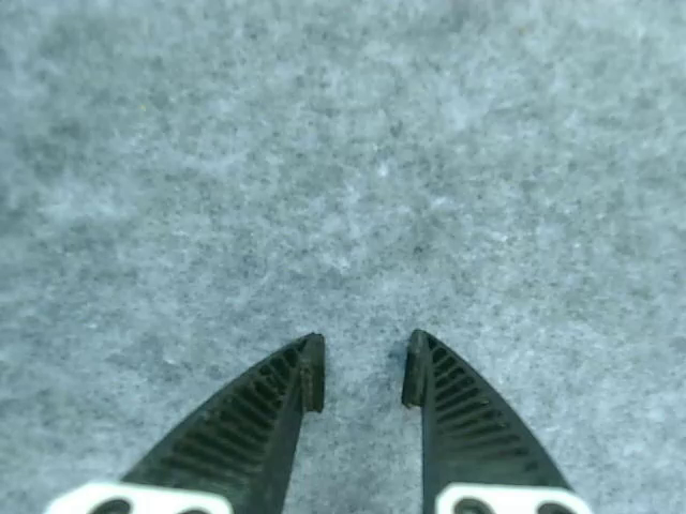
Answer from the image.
### For the log: distance between the point at 370,180 and the point at 90,215? Report lengths in metres. Return JSON.
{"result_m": 0.066}

### For the log: distance between the point at 15,314 and the point at 185,122? Report lengths in metres. Return JSON.
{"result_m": 0.060}

### For the log: distance between the point at 669,48 and the point at 463,305? Report lengths in metres. Return JSON.
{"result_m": 0.081}

### How far back from the lens is the point at 15,314? Report lengths in metres. Return JSON.
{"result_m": 0.113}

### Estimate depth: the point at 463,305. Report lengths in metres. Return JSON.
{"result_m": 0.123}

### Depth estimate for the point at 90,215, please. Report lengths in metres. Return JSON.
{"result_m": 0.113}

